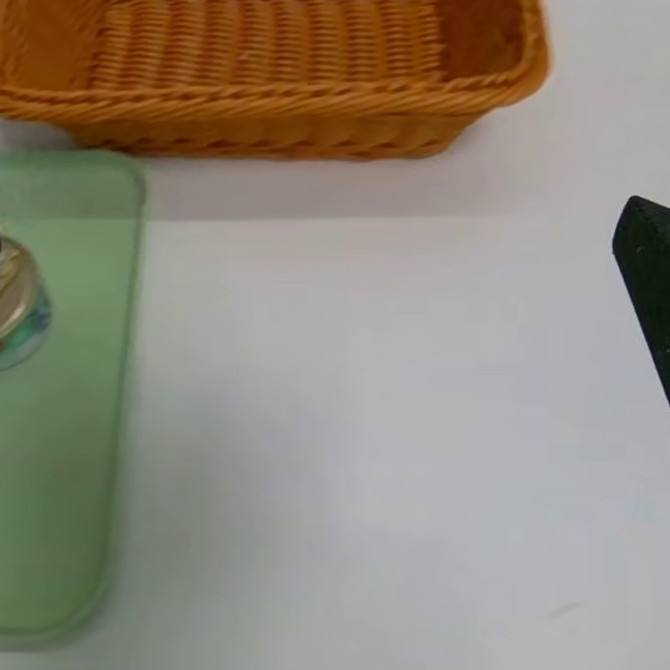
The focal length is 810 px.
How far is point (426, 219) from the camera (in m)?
0.452
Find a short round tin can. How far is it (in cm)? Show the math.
Pixel: (14, 324)
Edges: (2, 369), (31, 257)
Size in pixels = √((31 − 2)² + (369 − 257)²) = 116 px
True size ≈ 5.9 cm
Depth = focal length × true size / size in pixels = 810 × 5.9 / 116 = 41.2 cm
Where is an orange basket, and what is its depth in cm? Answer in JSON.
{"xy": [253, 9], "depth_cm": 53.5}
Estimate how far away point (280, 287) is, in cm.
43.8
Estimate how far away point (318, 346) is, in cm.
41.8
